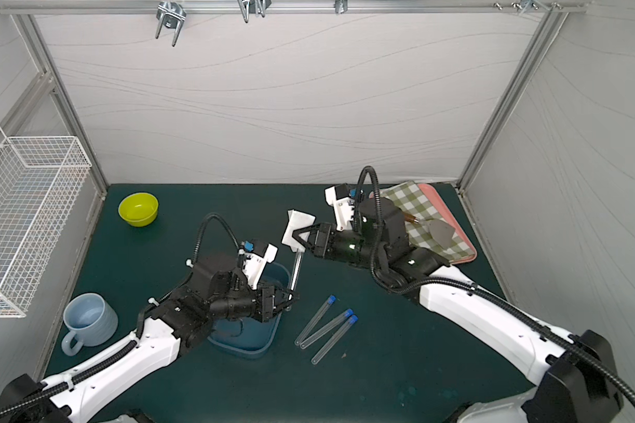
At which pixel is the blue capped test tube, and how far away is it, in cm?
(332, 300), 96.8 cm
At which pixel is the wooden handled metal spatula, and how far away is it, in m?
(443, 231), 1.104 m
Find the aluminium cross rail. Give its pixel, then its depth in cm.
(173, 5), 78.9 cm
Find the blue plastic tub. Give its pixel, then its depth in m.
(245, 338), 0.902 m
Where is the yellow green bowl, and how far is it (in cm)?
(138, 209), 113.9 cm
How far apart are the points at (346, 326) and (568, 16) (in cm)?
86.0
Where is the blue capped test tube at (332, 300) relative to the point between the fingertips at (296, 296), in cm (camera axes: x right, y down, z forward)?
10.7, 5.2, 21.3
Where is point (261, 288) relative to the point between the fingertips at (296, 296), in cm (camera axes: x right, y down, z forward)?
-6.7, -3.1, -8.5
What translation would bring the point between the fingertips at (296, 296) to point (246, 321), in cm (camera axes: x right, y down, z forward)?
-9.4, 3.3, -6.0
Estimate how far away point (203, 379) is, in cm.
85.1
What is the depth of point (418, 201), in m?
1.19
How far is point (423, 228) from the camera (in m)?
1.12
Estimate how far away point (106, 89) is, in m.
1.01
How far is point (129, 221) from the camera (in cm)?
110.6
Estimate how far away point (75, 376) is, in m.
0.45
